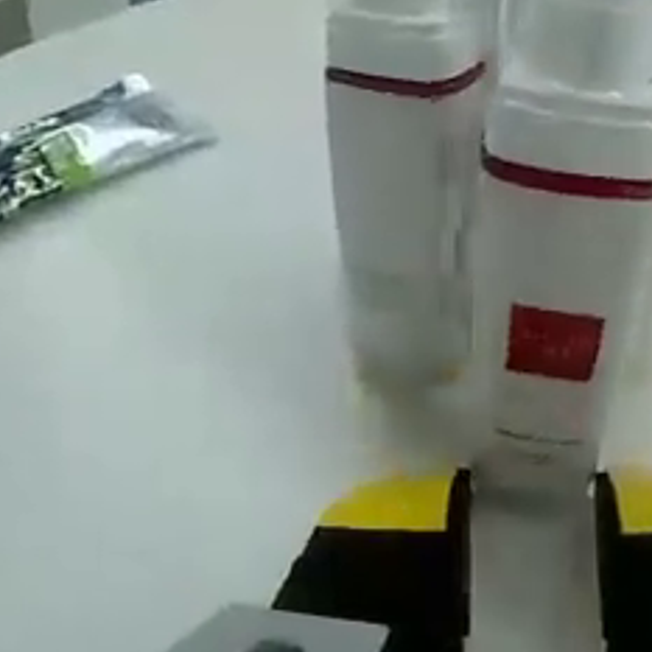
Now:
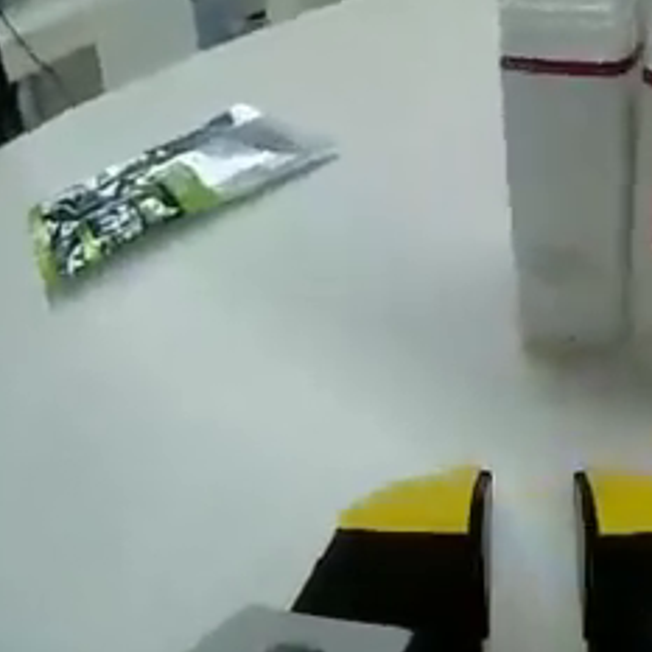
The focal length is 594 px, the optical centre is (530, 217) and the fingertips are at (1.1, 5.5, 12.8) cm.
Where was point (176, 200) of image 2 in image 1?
[55, 175]
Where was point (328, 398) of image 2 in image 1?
[174, 409]
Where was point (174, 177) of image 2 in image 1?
[57, 149]
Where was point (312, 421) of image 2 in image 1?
[156, 432]
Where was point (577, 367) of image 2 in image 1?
[417, 398]
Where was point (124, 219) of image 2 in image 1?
[5, 192]
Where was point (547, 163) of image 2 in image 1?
[374, 184]
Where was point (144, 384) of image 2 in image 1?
[4, 376]
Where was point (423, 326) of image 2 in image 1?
[274, 337]
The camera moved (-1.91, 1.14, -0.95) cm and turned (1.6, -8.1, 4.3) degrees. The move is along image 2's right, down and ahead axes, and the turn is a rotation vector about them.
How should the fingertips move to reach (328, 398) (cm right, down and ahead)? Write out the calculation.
Same point in image 1: (174, 409)
Lens distortion: too large to triangulate
Depth ≈ 16.0 cm
Right of the camera ≈ -5.9 cm
Down from the camera ≈ 5.3 cm
From the fingertips = (right, down, depth) - fingertips = (-5.9, 5.3, 16.0) - (1.1, 5.5, 12.8) = (-7.0, -0.2, 3.2) cm
If I closed now, would that point be between the fingertips? no
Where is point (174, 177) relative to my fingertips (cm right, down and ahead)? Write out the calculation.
Same point in image 1: (57, 149)
Lens distortion: large, but it has little effect on this depth
Corrected for the turn = (57, 149) rotated by (-1.6, 8.1, -4.3) degrees = (179, 201)
Parallax in y = 201 - 177 = 24 px
Pixels from centre = 201 - 217 = -16 px
Depth = (focal length * move down - pixels from centre * move ahead) / parallax = (594 * 1.14 - (-16) * (-0.95)) / 24 = (677.16 - 15.2) / 24 = 661.96 / 24 = 27.6 cm
Right of the camera ≈ -19.0 cm
Down from the camera ≈ -2.1 cm
From the fingertips = (right, down, depth) - fingertips = (-19.0, -2.1, 27.6) - (1.1, 5.5, 12.8) = (-20.1, -7.6, 14.8) cm
If I closed now, would that point be between the fingertips? no
